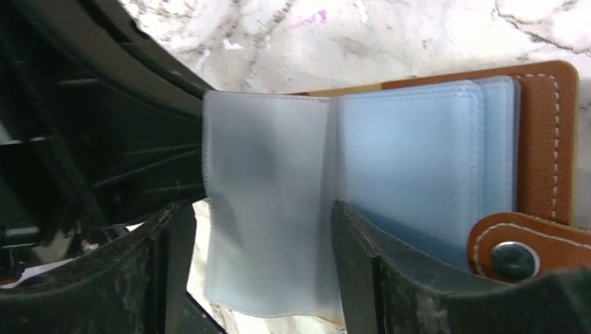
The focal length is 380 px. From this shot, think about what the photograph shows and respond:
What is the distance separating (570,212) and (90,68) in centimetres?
13.3

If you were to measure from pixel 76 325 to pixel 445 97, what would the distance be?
10.2cm

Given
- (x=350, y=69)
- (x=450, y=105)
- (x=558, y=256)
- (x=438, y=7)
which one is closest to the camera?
(x=558, y=256)

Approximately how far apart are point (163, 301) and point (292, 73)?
0.384ft

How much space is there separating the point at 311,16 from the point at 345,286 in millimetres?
116

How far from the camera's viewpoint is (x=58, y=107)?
11.2 cm

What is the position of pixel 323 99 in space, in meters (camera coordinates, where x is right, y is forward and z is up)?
(0.010, 0.141, 0.025)

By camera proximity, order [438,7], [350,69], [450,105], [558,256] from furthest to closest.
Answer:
[350,69]
[438,7]
[450,105]
[558,256]

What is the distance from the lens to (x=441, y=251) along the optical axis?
0.11m

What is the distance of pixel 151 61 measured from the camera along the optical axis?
13.1 cm

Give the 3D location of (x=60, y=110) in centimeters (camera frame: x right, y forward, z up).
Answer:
(-7.4, 11.2, 1.8)

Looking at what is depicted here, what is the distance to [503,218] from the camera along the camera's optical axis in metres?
0.09

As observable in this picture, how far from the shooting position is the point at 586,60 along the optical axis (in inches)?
4.09

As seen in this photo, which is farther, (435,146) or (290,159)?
(290,159)

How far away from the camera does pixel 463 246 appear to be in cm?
10.9

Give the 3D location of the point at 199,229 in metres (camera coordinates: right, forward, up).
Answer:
(-0.066, 0.253, -0.043)

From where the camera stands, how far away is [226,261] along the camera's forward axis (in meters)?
0.15

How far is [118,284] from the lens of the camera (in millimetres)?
76

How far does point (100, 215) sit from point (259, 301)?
2.82 inches

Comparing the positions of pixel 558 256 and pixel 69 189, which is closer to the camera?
pixel 558 256

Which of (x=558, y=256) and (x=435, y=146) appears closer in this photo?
(x=558, y=256)

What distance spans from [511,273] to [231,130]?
95 millimetres

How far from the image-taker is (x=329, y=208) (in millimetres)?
150
